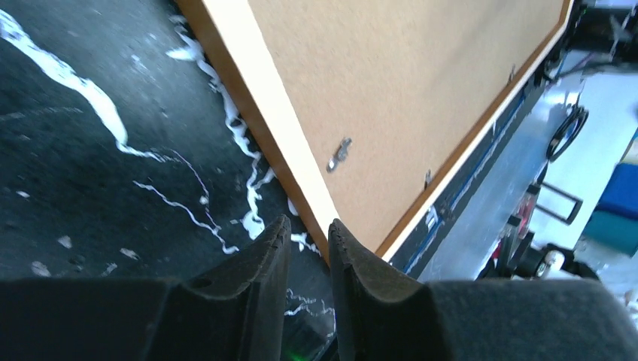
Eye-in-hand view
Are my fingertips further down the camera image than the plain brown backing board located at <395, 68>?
Yes.
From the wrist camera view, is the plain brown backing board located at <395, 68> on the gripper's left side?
No.
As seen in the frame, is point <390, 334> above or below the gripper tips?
Below.
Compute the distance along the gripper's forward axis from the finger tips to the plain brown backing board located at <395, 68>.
3.9 in.
